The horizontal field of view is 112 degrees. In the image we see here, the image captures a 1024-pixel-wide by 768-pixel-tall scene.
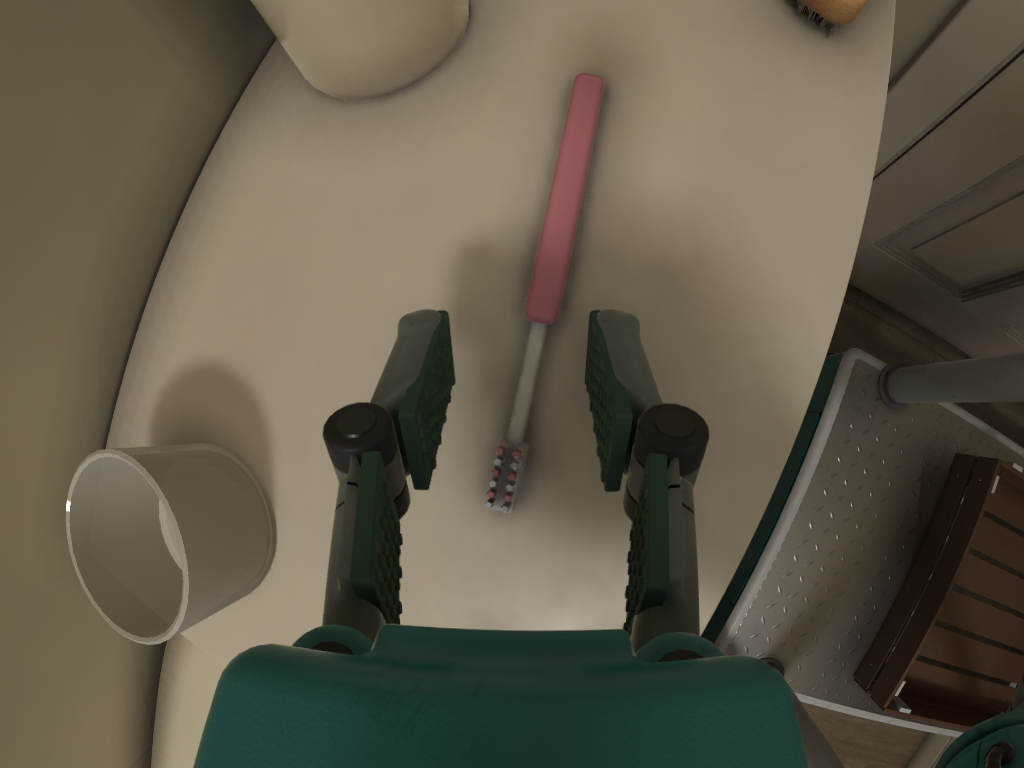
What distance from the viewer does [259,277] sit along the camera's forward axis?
0.217m

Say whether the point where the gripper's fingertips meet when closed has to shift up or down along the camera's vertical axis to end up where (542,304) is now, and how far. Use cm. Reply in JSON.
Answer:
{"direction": "up", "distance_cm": 2.7}

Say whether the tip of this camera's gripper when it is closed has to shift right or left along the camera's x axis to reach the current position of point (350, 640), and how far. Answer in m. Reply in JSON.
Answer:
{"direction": "left", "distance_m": 0.025}

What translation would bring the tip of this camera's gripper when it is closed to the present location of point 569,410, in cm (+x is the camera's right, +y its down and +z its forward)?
(2.0, 1.2, 5.9)

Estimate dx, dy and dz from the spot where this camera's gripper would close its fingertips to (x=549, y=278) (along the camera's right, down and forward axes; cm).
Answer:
(1.2, -3.7, 5.3)

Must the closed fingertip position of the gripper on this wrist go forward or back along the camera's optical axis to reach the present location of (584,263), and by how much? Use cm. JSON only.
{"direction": "forward", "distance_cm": 6.0}

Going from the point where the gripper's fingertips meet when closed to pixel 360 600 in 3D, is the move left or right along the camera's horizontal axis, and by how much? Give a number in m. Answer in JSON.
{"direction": "left", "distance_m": 0.026}

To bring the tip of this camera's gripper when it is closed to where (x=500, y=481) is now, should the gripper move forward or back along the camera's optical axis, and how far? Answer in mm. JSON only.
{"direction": "forward", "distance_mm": 56}

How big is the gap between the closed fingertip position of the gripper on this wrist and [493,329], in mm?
68

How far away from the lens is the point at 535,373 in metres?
0.194

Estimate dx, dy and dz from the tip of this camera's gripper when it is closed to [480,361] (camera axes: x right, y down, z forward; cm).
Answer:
(-1.4, -0.7, 6.5)

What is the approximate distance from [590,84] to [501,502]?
0.560ft

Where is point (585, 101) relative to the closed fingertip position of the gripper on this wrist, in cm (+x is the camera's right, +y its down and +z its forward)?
(2.8, -11.2, 5.3)

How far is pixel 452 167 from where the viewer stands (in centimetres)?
20.6

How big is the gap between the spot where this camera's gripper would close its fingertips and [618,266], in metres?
0.082

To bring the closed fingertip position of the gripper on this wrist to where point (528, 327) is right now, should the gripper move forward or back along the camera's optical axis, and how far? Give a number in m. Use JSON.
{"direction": "forward", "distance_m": 0.063}

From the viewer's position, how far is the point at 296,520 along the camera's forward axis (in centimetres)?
21.0

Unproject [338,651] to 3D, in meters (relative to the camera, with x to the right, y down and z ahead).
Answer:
(-0.024, 0.037, 0.063)
